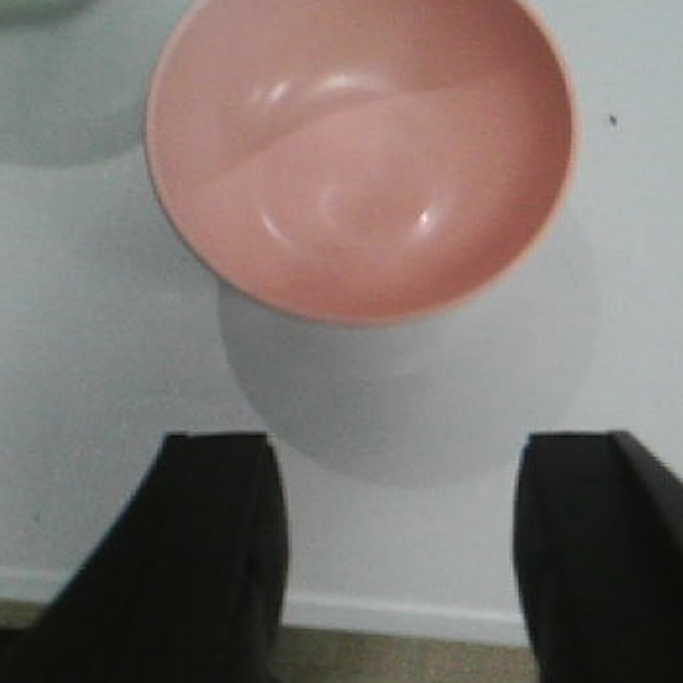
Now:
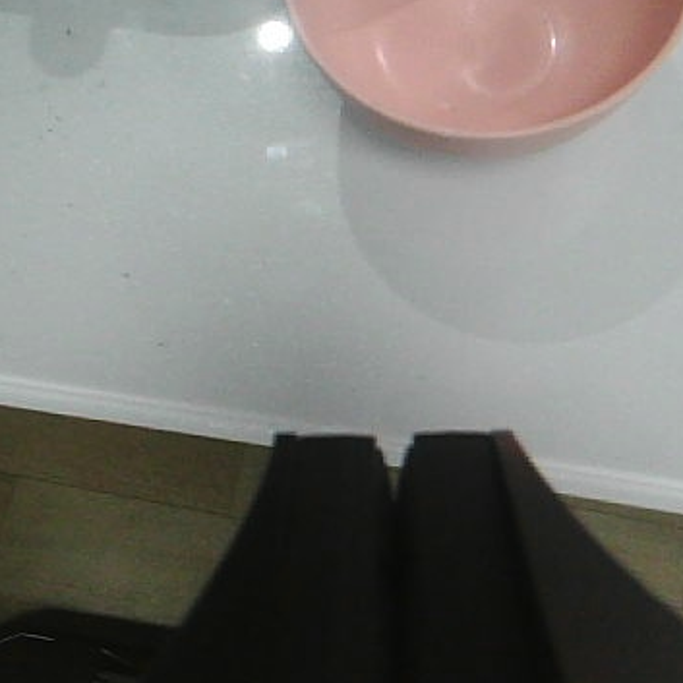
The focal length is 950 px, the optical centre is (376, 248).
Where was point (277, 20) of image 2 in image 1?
hidden
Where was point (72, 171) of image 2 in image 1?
out of view
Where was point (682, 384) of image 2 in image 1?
hidden
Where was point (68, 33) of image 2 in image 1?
out of view
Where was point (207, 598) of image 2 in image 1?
on the gripper
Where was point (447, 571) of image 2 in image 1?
on the gripper
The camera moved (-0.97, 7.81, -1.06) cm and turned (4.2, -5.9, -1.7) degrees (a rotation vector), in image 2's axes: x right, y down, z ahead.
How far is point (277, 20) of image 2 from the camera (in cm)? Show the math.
Match in image 1: hidden, so can't triangulate
Estimated depth ≈ 37.6 cm
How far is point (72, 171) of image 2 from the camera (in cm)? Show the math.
Match in image 1: out of view, so can't triangulate
Estimated depth ≈ 35.8 cm
